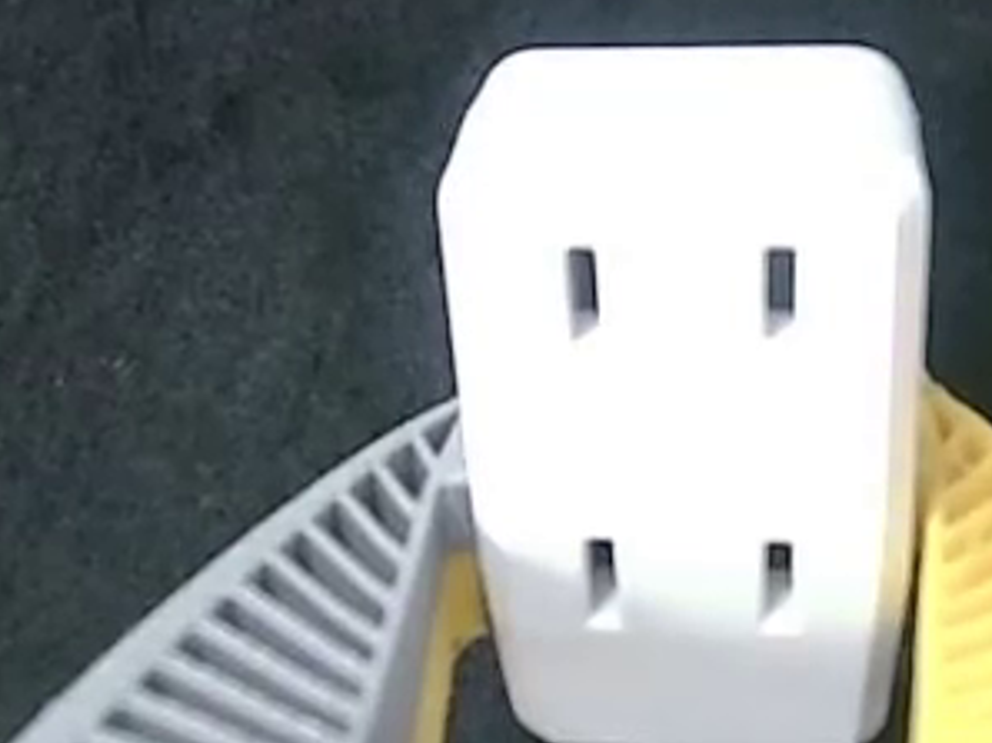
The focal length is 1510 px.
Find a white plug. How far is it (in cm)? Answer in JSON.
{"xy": [684, 231], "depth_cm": 9.2}
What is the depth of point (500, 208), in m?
0.093
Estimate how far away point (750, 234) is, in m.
0.092
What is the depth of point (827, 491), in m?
0.099
